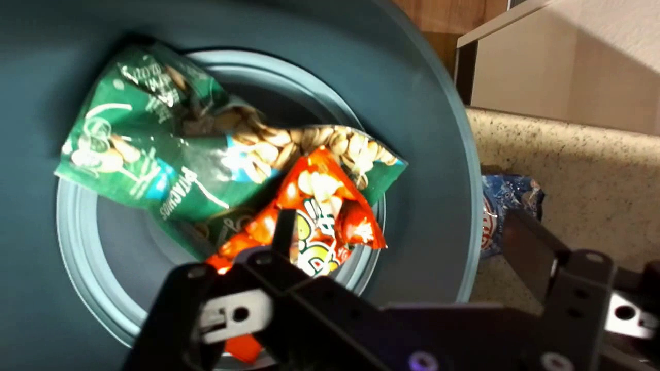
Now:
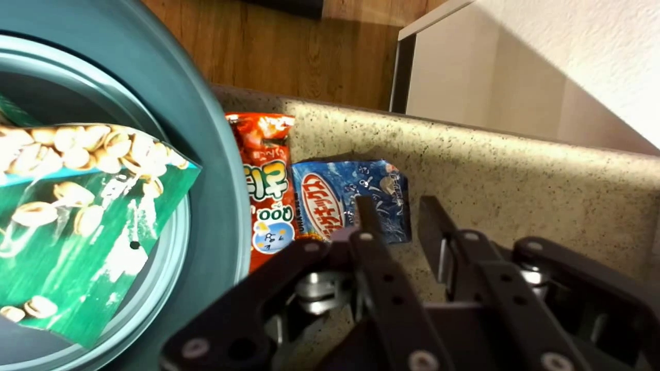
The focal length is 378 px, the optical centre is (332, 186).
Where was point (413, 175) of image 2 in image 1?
[551, 173]
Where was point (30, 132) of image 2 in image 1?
[289, 132]
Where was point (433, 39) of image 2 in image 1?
[499, 45]
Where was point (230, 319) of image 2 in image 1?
on the gripper
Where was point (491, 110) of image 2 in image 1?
[570, 112]
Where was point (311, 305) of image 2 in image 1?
moved
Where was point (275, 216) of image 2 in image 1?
hidden
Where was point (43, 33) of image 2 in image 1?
[278, 49]
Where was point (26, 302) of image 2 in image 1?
hidden
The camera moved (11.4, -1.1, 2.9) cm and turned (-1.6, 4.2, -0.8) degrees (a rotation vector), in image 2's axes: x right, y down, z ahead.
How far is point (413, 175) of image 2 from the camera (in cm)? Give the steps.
Match in image 1: (551, 173)
Lens distortion: small
With the camera's turn undone = (551, 173) rotated by (1.6, -4.2, 0.8) degrees = (516, 166)
Shift in x = 516 - 413 = 103 px
Pixels from centre = 516 - 332 = 184 px
Depth = (focal length * move right - pixels from centre * move ahead) / shift = (378 * 11.4 - 184 * 2.9) / 103 = (4309.2 - 533.6) / 103 = 3775.6 / 103 = 36.7 cm
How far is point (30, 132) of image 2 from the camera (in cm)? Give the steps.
Match in image 1: (289, 132)
Lens distortion: small
With the camera's turn undone = (289, 132) rotated by (1.6, -4.2, 0.8) degrees = (261, 120)
Shift in x = 261 - 30 = 231 px
Pixels from centre = 261 - 332 = -71 px
Depth = (focal length * move right - pixels from centre * move ahead) / shift = (378 * 11.4 - (-71) * 2.9) / 231 = (4309.2 - (-205.9)) / 231 = 4515.1 / 231 = 19.5 cm
